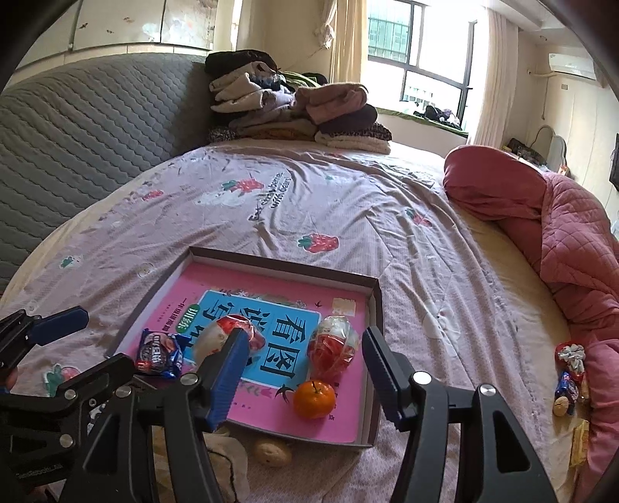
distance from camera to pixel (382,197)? 1.9 feet
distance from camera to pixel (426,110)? 6.9 feet
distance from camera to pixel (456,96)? 7.0 feet
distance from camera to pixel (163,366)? 0.7 feet
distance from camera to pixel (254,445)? 0.5 feet
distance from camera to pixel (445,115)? 7.0 feet
